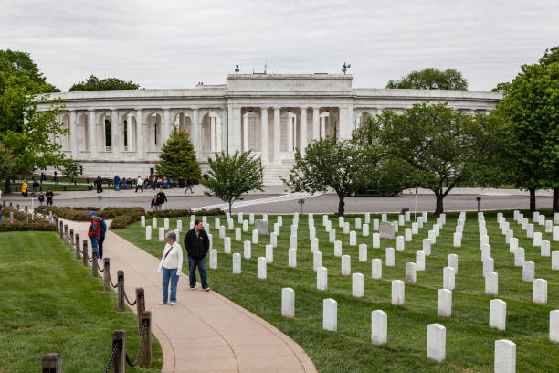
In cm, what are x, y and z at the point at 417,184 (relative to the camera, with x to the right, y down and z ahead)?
(842, -14, 3872)

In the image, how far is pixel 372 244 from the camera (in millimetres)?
27281

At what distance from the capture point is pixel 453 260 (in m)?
20.5

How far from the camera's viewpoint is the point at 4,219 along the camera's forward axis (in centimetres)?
3600

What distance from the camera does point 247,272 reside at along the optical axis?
20.6m

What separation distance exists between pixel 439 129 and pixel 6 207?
28.9m

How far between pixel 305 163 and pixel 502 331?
1145 inches

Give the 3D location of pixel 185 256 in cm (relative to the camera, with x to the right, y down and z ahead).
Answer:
(-356, 266, 2423)

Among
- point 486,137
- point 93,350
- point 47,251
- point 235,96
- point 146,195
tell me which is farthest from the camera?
point 235,96

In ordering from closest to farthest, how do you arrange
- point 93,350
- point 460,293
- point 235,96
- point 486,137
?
point 93,350, point 460,293, point 486,137, point 235,96

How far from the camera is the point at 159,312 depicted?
48.6 feet

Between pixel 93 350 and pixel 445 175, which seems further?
pixel 445 175

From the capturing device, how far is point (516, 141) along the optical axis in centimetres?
3984

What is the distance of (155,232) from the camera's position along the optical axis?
31.6 m

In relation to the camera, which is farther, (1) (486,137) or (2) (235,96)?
(2) (235,96)

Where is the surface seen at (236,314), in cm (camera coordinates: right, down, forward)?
(-99, 292, 1459)

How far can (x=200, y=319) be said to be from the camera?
14109 mm

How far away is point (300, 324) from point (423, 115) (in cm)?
2895

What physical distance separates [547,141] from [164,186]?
1569 inches

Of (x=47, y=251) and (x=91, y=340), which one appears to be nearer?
(x=91, y=340)

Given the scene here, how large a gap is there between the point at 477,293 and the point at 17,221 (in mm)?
26107

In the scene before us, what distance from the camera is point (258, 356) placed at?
11430 millimetres

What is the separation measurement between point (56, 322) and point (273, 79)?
6453 centimetres
